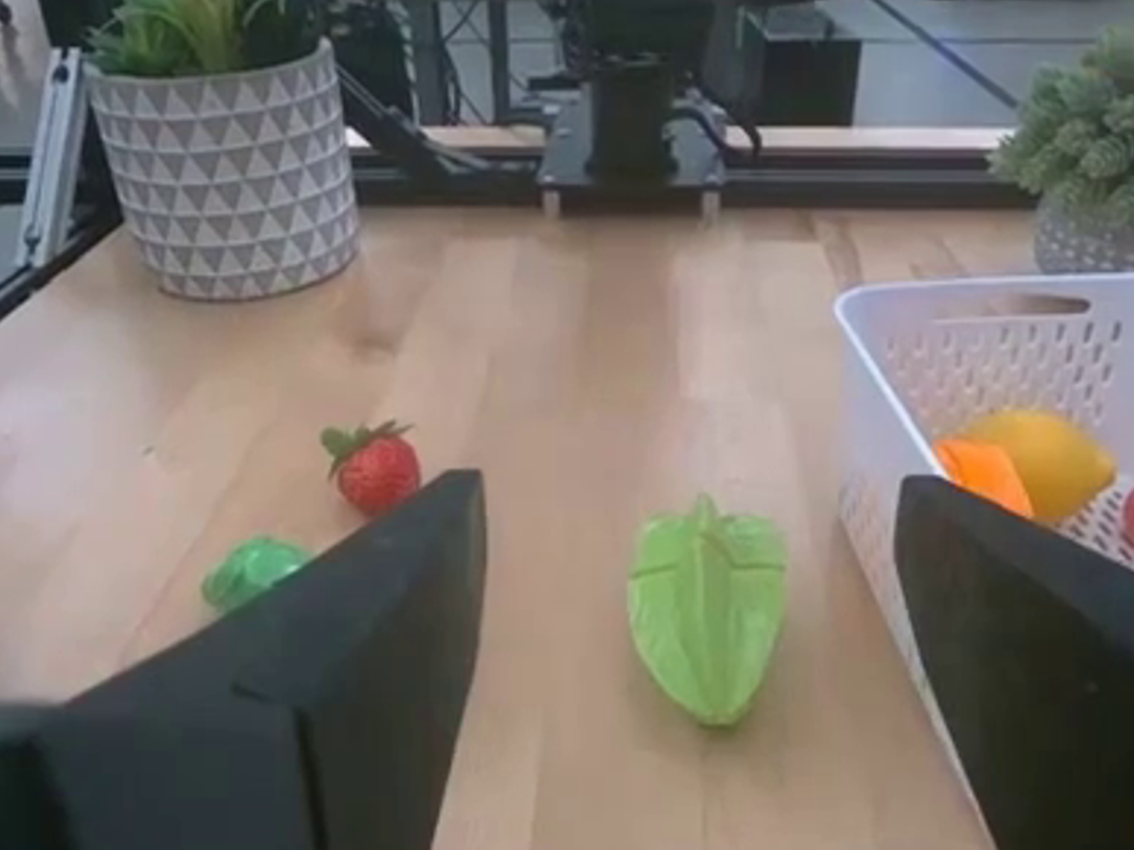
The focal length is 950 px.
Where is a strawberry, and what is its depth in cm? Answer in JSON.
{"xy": [373, 455], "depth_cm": 36.4}
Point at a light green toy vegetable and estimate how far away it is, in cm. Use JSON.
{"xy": [710, 558], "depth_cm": 29.6}
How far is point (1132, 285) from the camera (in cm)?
35.3
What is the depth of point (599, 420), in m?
0.43
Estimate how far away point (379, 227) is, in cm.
63.5
